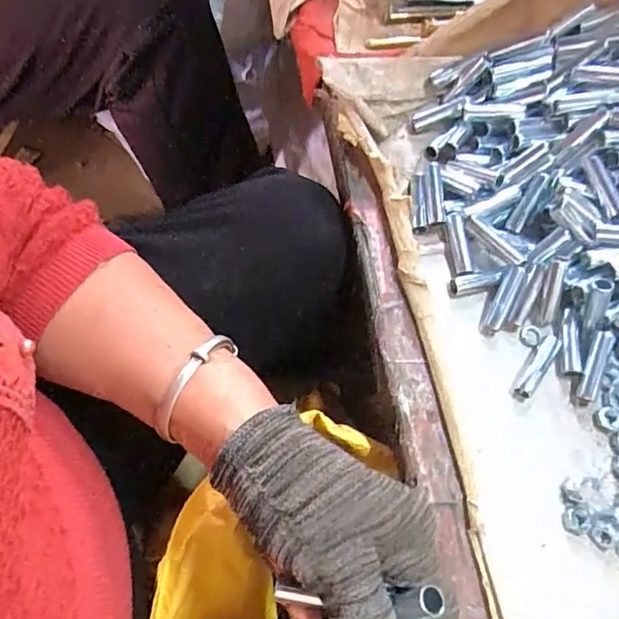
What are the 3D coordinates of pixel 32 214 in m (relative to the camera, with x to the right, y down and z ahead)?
(-0.156, -0.053, 0.294)

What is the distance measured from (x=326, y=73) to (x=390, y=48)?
0.07 meters

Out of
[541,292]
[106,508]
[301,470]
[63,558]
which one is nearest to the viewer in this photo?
[301,470]

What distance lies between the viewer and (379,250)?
1.187 feet

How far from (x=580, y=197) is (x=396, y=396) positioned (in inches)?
6.99

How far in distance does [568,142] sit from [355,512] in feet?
0.92

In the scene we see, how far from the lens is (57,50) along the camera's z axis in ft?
1.66

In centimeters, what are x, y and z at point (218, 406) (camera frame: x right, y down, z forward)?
(-4.5, 4.8, 25.7)

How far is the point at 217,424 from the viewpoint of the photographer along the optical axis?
0.25 m

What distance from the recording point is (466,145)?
37.6 centimetres

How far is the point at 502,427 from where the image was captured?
0.32m

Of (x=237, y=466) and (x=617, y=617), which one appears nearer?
(x=237, y=466)

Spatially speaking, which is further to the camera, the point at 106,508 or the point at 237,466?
the point at 106,508

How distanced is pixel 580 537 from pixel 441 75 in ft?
1.04

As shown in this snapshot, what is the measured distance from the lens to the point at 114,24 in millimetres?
491

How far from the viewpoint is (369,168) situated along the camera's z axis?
0.37 m

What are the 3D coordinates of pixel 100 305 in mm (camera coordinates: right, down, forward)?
(-113, -2, 283)

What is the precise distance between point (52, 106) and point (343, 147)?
352 mm

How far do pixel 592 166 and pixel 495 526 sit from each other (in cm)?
23.4

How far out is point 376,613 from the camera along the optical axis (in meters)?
0.22

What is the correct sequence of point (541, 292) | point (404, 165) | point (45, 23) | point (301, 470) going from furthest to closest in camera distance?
1. point (45, 23)
2. point (404, 165)
3. point (541, 292)
4. point (301, 470)

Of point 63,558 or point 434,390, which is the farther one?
point 434,390

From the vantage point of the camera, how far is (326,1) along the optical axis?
43.3cm
